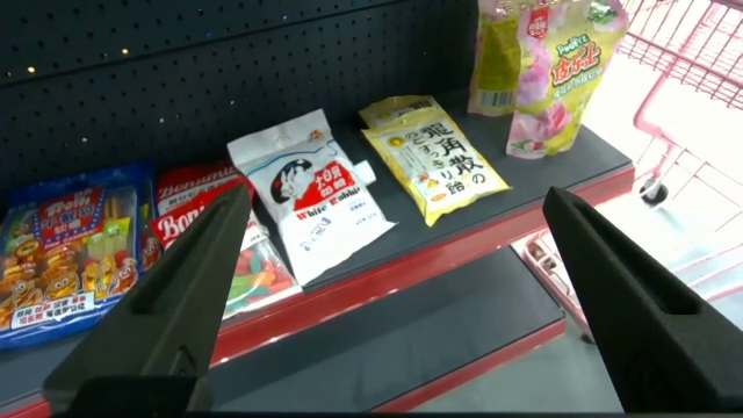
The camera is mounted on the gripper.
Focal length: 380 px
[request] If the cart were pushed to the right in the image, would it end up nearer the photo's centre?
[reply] No
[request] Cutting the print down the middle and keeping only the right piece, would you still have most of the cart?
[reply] Yes
